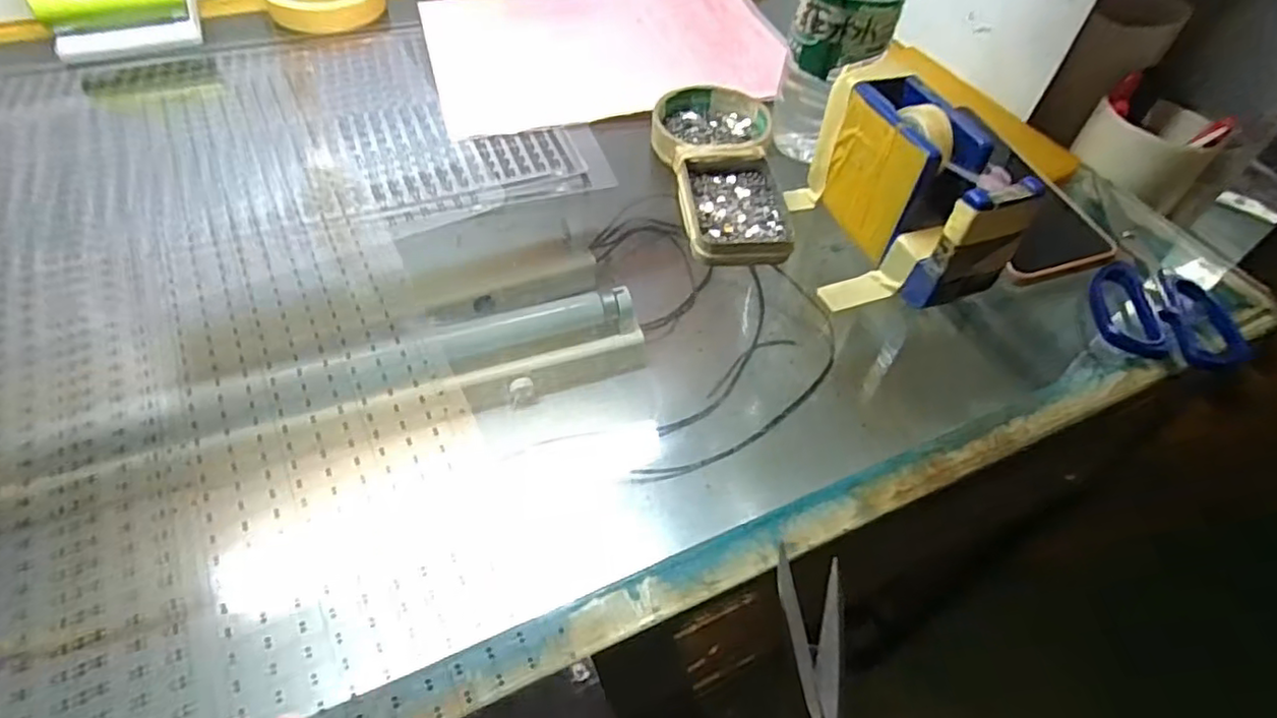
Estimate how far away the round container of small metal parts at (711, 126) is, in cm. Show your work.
Endpoints: (650, 141), (770, 112)
Actual span ≈ 8.7 cm
Apparent span = √((770 - 650)² + (141 - 112)²) = 123 px
Focal length ≈ 660 px
Depth = focal length · actual span / apparent span = 660 · 8.7 / 123 = 46.7 cm
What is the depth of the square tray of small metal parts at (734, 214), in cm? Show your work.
Endpoints: (678, 205), (784, 205)
Actual span ≈ 6.7 cm
Apparent span = 784 - 678 = 106 px
Depth = focal length · actual span / apparent span = 660 · 6.7 / 106 = 41.7 cm
